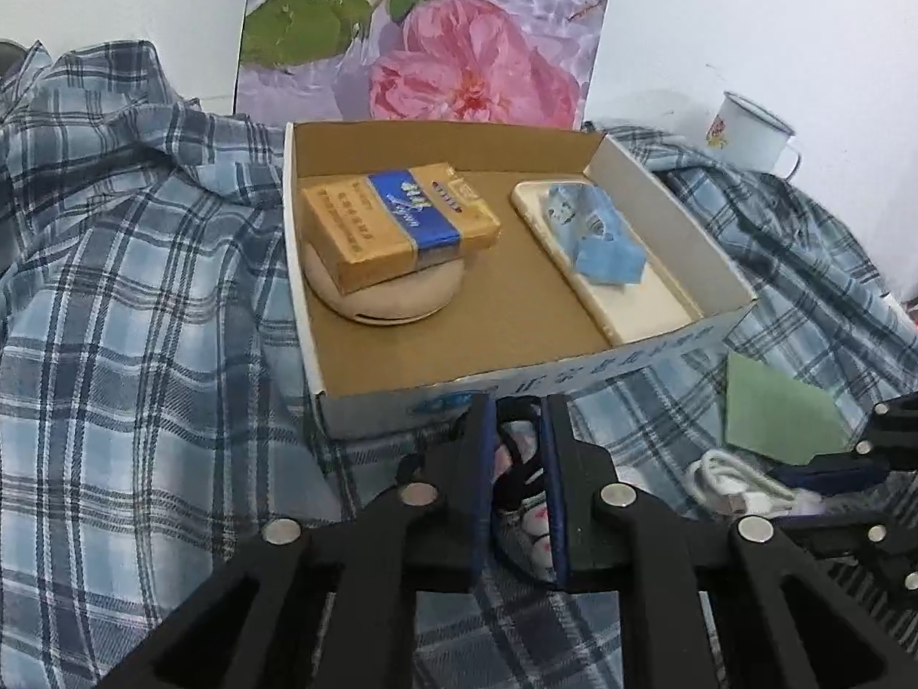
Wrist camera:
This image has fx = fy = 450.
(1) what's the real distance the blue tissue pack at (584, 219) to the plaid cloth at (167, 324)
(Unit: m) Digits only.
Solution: 0.230
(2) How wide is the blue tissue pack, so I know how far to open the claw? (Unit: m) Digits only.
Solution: 0.039
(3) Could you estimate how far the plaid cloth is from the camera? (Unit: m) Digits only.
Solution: 0.159
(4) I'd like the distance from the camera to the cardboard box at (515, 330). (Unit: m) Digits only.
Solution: 0.223
